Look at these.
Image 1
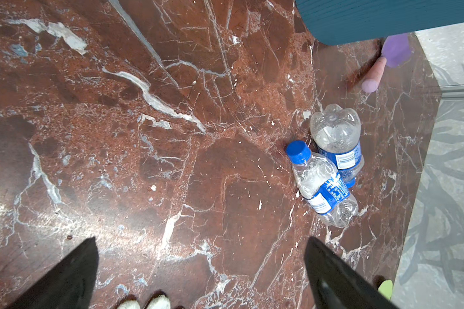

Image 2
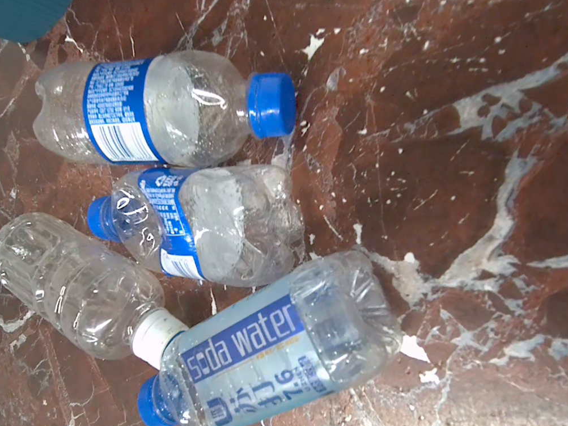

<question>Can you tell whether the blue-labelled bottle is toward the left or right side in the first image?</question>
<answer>right</answer>
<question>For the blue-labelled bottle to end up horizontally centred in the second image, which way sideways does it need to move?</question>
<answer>right</answer>
